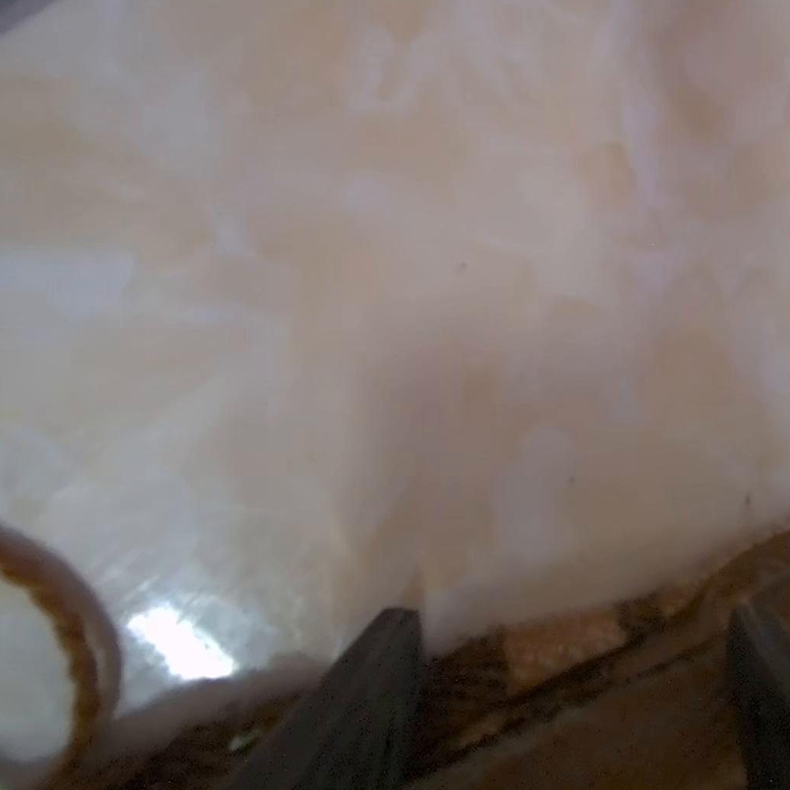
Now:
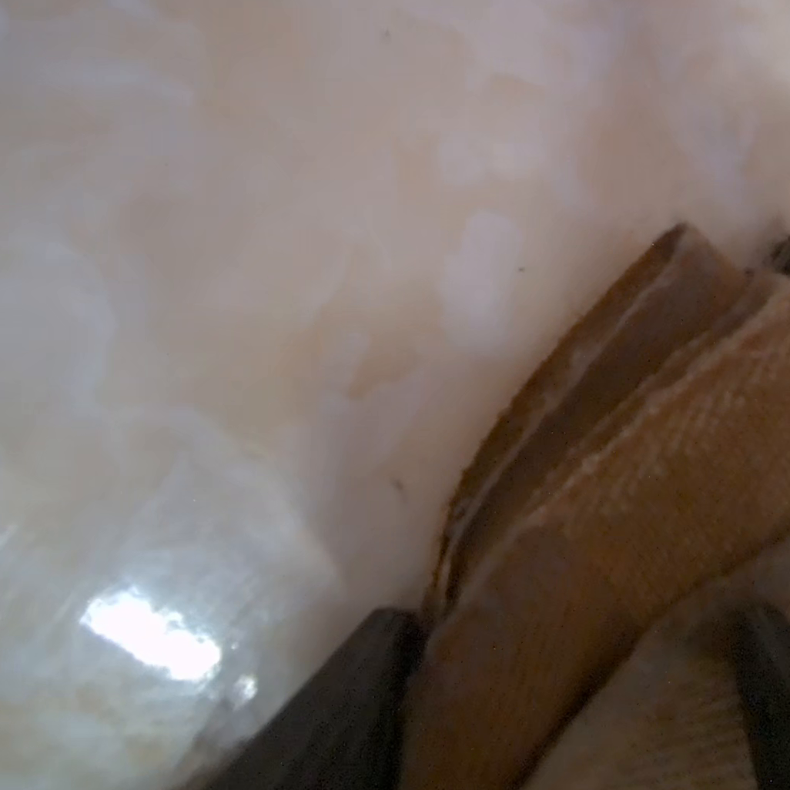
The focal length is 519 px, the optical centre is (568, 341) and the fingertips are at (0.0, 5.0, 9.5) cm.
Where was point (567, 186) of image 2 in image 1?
[624, 402]
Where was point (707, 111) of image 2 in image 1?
[762, 324]
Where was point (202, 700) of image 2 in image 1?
out of view
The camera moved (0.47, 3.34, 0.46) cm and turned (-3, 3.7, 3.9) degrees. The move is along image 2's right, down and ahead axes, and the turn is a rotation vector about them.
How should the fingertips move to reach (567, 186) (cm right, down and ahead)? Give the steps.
Match in image 1: (624, 402)
Lens distortion: small
Without the rotation = (624, 402) rotated by (3, -3.7, -3.9) degrees = (593, 372)
Shift in y = 372 − 186 = 186 px
Pixels from centre = 372 − 341 = 31 px
Depth = (focal length × move down − pixels from centre × move ahead) ÷ shift = (519 × 3.34 − 31 × 0.46) ÷ 186 = (1733.46 − 14.26) ÷ 186 = 1719.2 ÷ 186 = 9.2 cm
Right of the camera ≈ 0.0 cm
Down from the camera ≈ -2.6 cm
Offset = (right, down, depth) − fingertips = (0.0, -2.6, 9.2) − (0.0, 5.0, 9.5) = (0.0, -7.6, -0.3) cm
Between the fingers? no
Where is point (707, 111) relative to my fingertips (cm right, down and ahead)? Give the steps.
Match in image 1: (762, 324)
Lens distortion: small
Without the rotation = (762, 324) rotated by (3, -3.7, -3.9) degrees = (723, 286)
Shift in y = 286 − 111 = 175 px
Pixels from centre = 286 − 341 = -55 px
Depth = (focal length × move down − pixels from centre × move ahead) ÷ shift = (519 × 3.34 − (-55) × 0.46) ÷ 175 = (1733.46 − (-25.3)) ÷ 175 = 1758.76 ÷ 175 = 10.1 cm
Right of the camera ≈ 2.7 cm
Down from the camera ≈ -4.2 cm
Offset = (right, down, depth) − fingertips = (2.7, -4.2, 10.1) − (0.0, 5.0, 9.5) = (2.7, -9.2, 0.6) cm
Between the fingers? no
